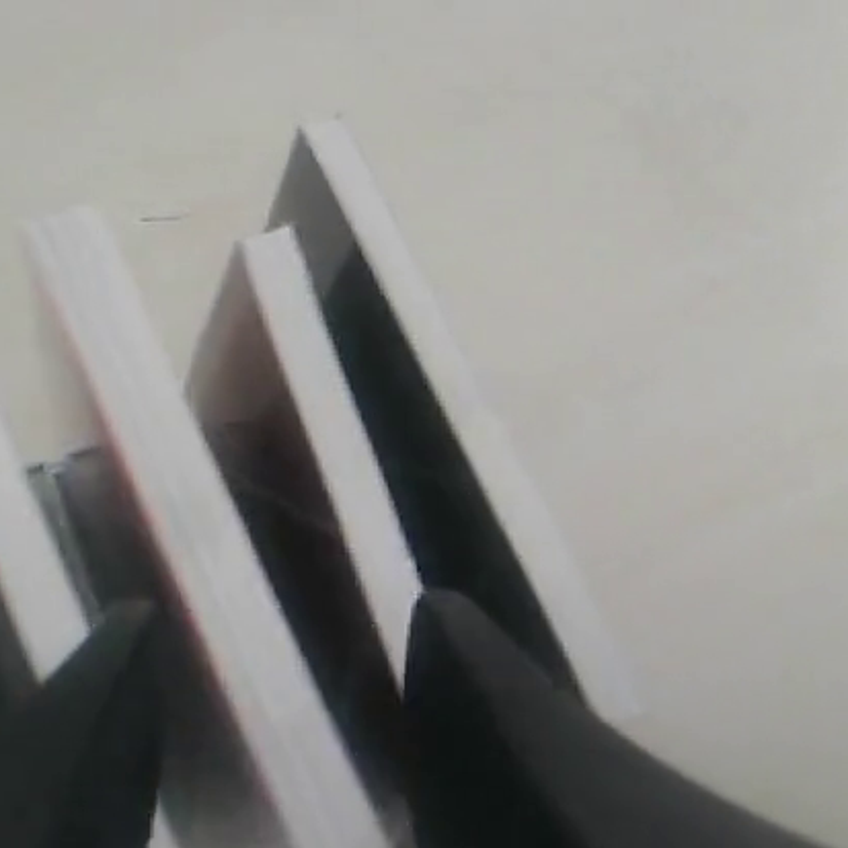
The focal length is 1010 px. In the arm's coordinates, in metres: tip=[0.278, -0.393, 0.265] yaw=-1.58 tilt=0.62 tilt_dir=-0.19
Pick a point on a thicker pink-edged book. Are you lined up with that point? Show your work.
Thicker pink-edged book: pixel (210, 577)
Where the gripper would land if lowered straight down: (245, 712)
Error right in the picture ≈ -0.007 m
Error up in the picture ≈ 0.025 m
Picture right, in the arm's axes = (cos(yaw), sin(yaw)) = (cos(-1.58), sin(-1.58)) = (-0.009, -1.000)
Picture up, in the arm's axes = (-sin(yaw), cos(yaw)) = (1.000, -0.009)
Move = error right × picture right + error up × picture up = -0.007 × (-0.009, -1.000) + 0.025 × (1.000, -0.009) = (0.025, 0.007) m
New position = tip + move = (0.278, -0.393) + (0.025, 0.007) = (0.303, -0.386) m
Distance to move = √(0.025² + 0.007²) = 0.026 m
Lined up (within 0.02 m)? 0.026 ≥ 0.02, so no
